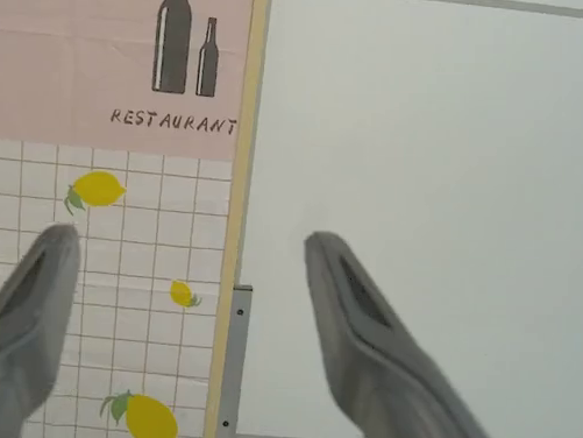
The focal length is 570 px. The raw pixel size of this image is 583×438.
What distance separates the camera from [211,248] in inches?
31.92

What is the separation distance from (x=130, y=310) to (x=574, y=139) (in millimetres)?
778

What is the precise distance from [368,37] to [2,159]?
597 mm

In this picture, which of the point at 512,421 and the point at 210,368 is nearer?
the point at 210,368

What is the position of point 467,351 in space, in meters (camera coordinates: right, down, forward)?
(0.303, 0.233, 1.118)

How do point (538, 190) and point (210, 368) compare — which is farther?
point (538, 190)

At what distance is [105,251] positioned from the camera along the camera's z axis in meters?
0.785

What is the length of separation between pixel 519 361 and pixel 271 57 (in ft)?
2.297

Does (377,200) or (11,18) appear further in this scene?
(377,200)

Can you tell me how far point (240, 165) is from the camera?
79.3 cm

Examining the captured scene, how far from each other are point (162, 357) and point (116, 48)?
443 mm

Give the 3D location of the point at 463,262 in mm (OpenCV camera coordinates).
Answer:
(288, 74, 1076)

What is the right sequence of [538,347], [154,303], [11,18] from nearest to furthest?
1. [11,18]
2. [154,303]
3. [538,347]

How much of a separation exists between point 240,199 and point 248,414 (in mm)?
468

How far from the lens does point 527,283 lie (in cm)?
110.7

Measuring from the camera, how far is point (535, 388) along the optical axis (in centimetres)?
116.0

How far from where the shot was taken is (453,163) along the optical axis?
3.378 feet

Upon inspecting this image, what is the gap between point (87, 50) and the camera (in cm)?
72.3

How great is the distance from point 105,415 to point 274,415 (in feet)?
1.146

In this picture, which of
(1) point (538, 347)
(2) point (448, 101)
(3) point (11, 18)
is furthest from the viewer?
(1) point (538, 347)

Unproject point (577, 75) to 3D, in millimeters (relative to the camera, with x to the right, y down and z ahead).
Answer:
(456, -235, 1031)

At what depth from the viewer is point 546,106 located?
1.035 m

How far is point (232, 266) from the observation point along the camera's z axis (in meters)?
0.822
